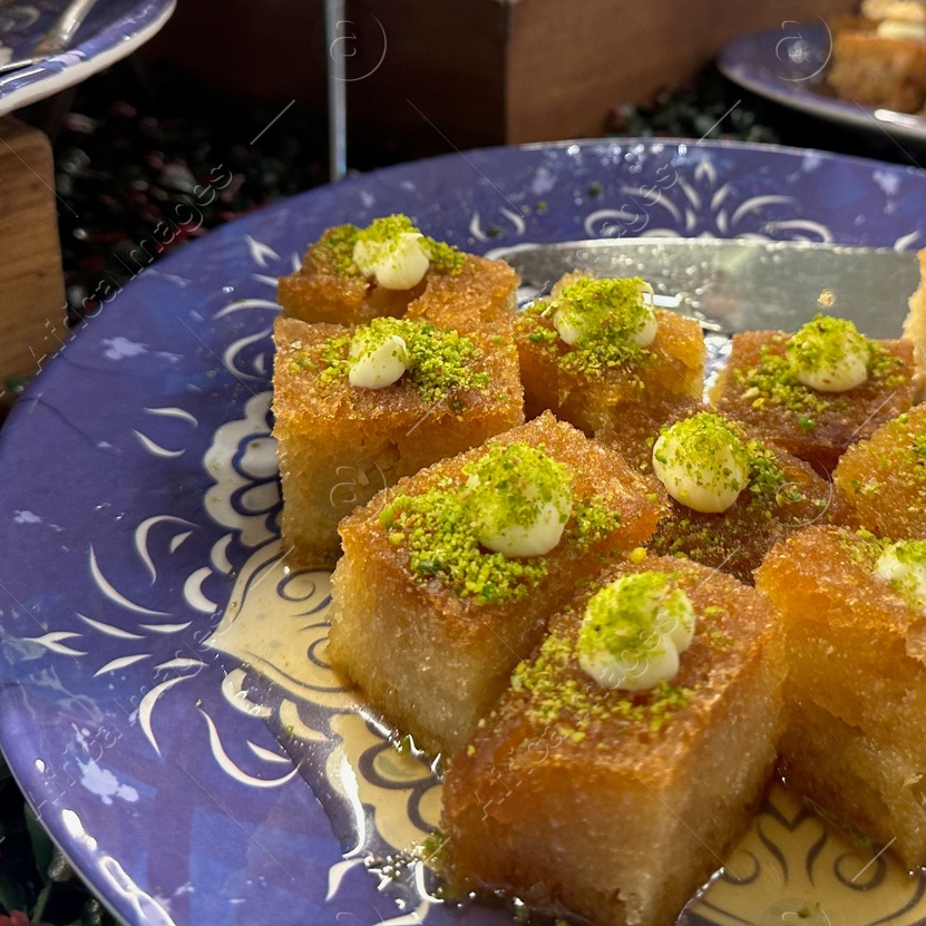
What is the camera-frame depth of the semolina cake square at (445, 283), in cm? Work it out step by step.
Edge pixels: (279, 278), (518, 284)
Real span across the line of sight: about 5.1 cm
Span in pixels = sqrt((518 - 279)^2 + (284 - 278)^2) = 239 px
Focal length: about 1330 px
Depth = focal length * real span / span in pixels = 1330 * 5.1 / 239 = 28.4 cm
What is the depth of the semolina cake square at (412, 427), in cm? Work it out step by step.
Edge pixels: (273, 413), (522, 413)
Real span across the line of sight: about 4.6 cm
Span in pixels = 522 - 273 = 249 px
Depth = focal length * real span / span in pixels = 1330 * 4.6 / 249 = 24.6 cm
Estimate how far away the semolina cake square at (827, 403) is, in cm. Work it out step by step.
Edge pixels: (741, 333), (886, 421)
Real span across the line of sight: about 3.5 cm
Span in pixels = sqrt((886 - 741)^2 + (421 - 333)^2) = 170 px
Depth = focal length * real span / span in pixels = 1330 * 3.5 / 170 = 27.4 cm
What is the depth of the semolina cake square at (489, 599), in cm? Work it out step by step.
Edge pixels: (583, 433), (355, 684)
Real span across the line of sight: about 5.4 cm
Span in pixels = sqrt((583 - 355)^2 + (684 - 433)^2) = 339 px
Depth = focal length * real span / span in pixels = 1330 * 5.4 / 339 = 21.2 cm
